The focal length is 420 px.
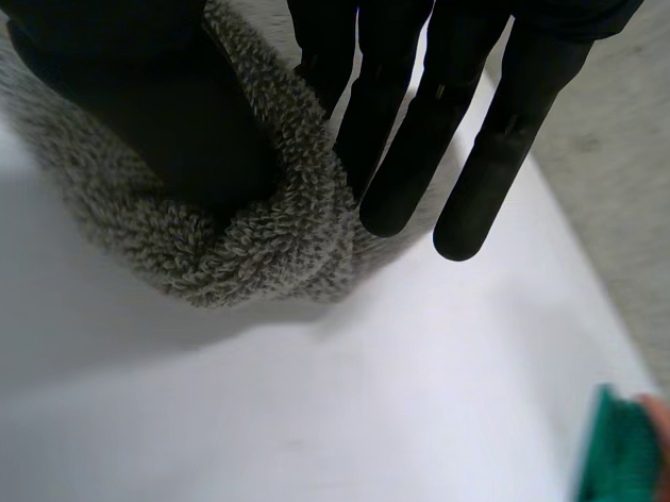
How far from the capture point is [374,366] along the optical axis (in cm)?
18.2

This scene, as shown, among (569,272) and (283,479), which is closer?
(283,479)

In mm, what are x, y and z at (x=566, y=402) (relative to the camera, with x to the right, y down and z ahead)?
(171, 112, 310)

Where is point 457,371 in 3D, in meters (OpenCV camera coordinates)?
(0.066, 0.065, 0.225)

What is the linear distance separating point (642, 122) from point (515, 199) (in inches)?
9.89

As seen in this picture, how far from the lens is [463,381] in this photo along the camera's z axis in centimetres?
22.4

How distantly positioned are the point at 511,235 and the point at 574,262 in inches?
8.10

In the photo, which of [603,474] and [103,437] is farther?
[603,474]

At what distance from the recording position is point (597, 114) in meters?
0.567

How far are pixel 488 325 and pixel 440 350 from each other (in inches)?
2.65

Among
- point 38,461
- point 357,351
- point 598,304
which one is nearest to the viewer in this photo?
point 38,461

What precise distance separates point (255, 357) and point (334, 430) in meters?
0.041

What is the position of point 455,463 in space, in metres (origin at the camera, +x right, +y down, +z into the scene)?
(0.055, 0.097, 0.192)

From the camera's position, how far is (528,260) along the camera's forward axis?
387 millimetres

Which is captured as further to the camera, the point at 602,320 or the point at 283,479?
the point at 602,320

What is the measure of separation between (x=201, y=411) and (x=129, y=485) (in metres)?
0.025

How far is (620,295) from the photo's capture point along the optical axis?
584mm

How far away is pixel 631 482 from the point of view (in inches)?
9.92

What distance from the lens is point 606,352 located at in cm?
45.3

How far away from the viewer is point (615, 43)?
0.542 metres

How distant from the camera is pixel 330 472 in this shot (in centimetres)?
14.4

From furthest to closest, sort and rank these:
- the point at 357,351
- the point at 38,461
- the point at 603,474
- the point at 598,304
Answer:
the point at 598,304 > the point at 603,474 > the point at 357,351 > the point at 38,461

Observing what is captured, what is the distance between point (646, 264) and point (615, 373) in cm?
20.3
